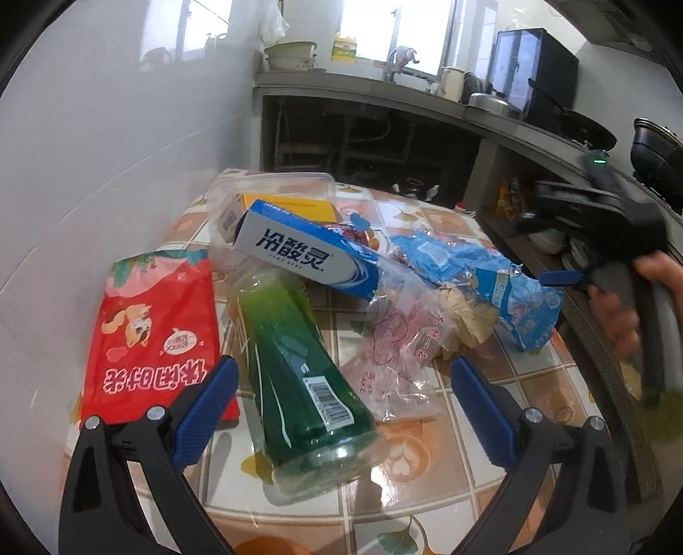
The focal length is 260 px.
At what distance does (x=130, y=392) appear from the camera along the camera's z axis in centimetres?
14.1

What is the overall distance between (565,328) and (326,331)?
2.614ft

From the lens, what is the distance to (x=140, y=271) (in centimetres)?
22.5

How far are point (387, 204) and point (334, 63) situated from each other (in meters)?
1.290

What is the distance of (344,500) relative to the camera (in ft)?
0.439

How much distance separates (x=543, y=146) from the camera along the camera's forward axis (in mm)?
536

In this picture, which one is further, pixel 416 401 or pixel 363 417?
pixel 416 401

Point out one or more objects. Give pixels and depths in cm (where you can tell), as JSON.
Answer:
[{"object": "red snack packet", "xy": [149, 333], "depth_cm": 19.1}, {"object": "crumpled blue plastic wrapper", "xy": [479, 272], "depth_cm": 20.4}, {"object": "green plastic bottle", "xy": [298, 367], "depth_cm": 14.3}, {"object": "blue-and-white toothpaste carton", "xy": [298, 252], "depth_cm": 19.8}, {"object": "crumpled clear plastic bag", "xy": [396, 340]}]

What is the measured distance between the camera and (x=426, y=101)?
33.95 inches

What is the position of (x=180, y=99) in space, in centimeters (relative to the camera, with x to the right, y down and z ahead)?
(-28.5, -33.5, 31.0)

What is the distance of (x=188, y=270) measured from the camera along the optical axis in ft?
0.823

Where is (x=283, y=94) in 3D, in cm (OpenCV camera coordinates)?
(-23.4, -77.7, 83.3)

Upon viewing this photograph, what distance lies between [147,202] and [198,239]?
0.114 m

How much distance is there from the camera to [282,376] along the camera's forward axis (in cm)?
13.8

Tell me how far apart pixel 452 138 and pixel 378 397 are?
4.942ft

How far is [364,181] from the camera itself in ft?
4.596

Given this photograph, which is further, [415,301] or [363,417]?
[415,301]

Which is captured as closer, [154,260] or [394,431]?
[394,431]
